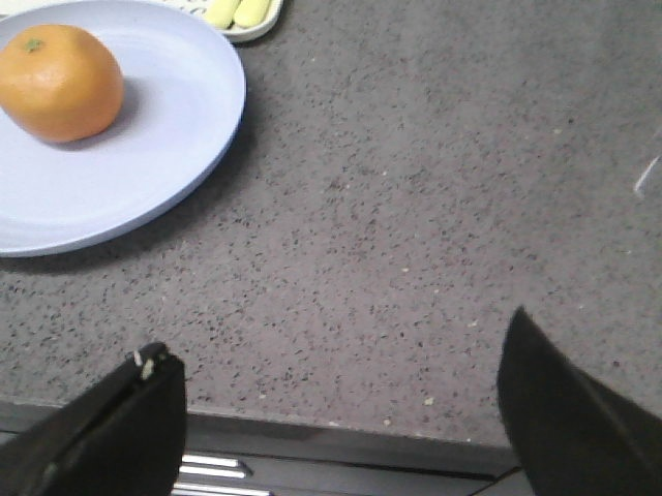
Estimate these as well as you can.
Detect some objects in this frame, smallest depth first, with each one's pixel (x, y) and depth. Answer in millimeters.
1. orange fruit: [59, 83], 291 mm
2. light blue plate: [183, 106], 350 mm

